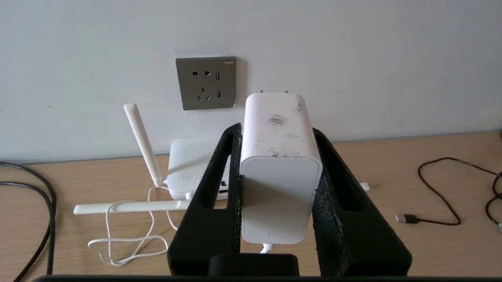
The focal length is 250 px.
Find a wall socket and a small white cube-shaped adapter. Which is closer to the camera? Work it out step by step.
Wall socket: pixel (206, 73), depth ≈ 37.3 cm
Small white cube-shaped adapter: pixel (281, 163), depth ≈ 9.2 cm
Comparison: 9.2 < 37.3
Closer to the camera: small white cube-shaped adapter
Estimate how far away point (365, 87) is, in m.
0.437
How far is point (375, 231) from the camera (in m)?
0.072
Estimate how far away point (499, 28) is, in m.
0.401
